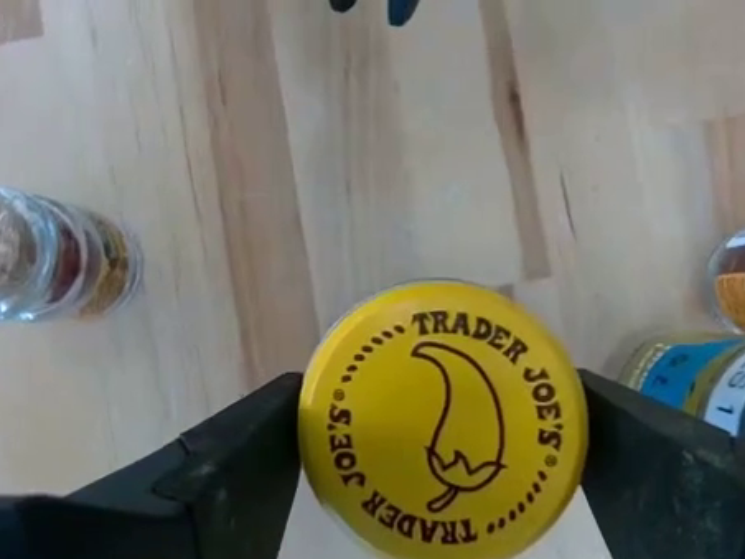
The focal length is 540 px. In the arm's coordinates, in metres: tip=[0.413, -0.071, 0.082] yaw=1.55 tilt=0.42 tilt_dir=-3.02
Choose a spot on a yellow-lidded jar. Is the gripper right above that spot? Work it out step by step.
Yellow-lidded jar: pixel (444, 424)
Going straight down, the gripper lands at: (428, 394)
Offset right in the picture: about 0.002 m
Offset up in the picture: about -0.002 m
Picture right, in the arm's axes = (cos(yaw), sin(yaw)) = (cos(1.55), sin(1.55)) = (0.021, 1.000)
Picture up, in the arm's axes = (-sin(yaw), cos(yaw)) = (-1.000, 0.021)
Move = offset right * picture right + offset up * picture up = 0.002 * (0.021, 1.000) + (-0.002) * (-1.000, 0.021) = (0.002, 0.002) m
Goal = tip + move = (0.413, -0.071) + (0.002, 0.002) = (0.415, -0.069) m
Length of the move = sqrt(0.002^2 + 0.002^2) = 0.003 m
Lined up (within 0.02 m)? 0.003 < 0.02, so yes
